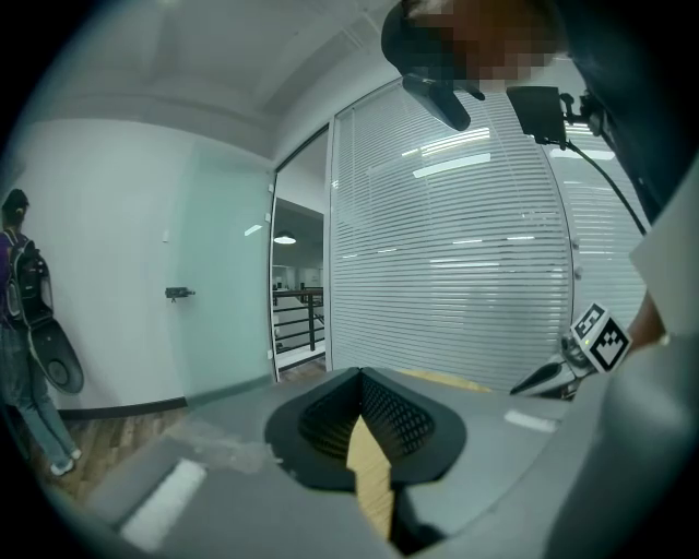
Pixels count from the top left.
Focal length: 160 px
closest to cam between the surface at 237,375 and the surface at 284,216? Tell me briefly. -> Should be the surface at 237,375.
How far is the surface at 341,166 from where the picture was taken? Answer in a sentence. -> The camera is 88.6 centimetres from the surface at 341,166.
Let me know the depth of the surface at 224,271. Tell me briefly. -> About 118.5 centimetres.
What is the depth value of the surface at 315,191? Tell me briefly. -> Maybe 216.6 centimetres.
distance from camera to the surface at 305,133? Tell me briefly. -> Roughly 110.4 centimetres.
what is distance of the surface at 382,258 to the camera
Tell me briefly. -> 74.7 centimetres, roughly.
